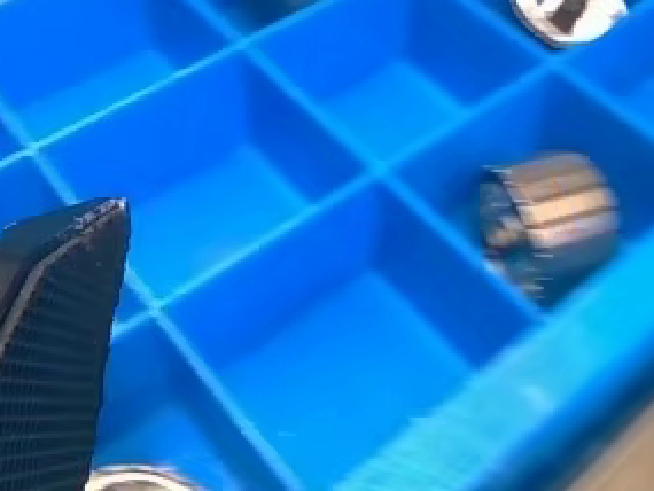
point [384, 193] z distance from camera	208 mm
point [269, 301] depth estimate	208 mm
point [634, 72] depth (from camera)	257 mm
nearer of point [205, 168] and point [67, 455]	point [67, 455]
point [292, 379] depth value	214 mm
camera depth of point [79, 287]	89 mm
